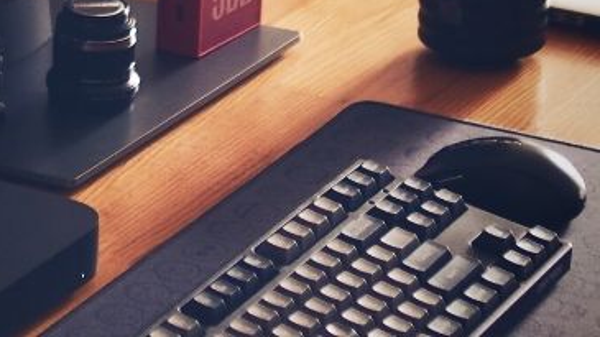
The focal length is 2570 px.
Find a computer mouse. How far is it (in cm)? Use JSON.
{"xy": [510, 180], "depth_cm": 151.8}
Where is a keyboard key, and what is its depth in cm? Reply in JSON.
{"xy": [454, 276], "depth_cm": 143.4}
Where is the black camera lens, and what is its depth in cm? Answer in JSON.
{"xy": [94, 53], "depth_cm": 162.9}
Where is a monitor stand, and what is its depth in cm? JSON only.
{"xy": [50, 129], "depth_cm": 161.6}
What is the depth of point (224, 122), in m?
1.66
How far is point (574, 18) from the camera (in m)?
1.80
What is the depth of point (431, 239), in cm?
147.3
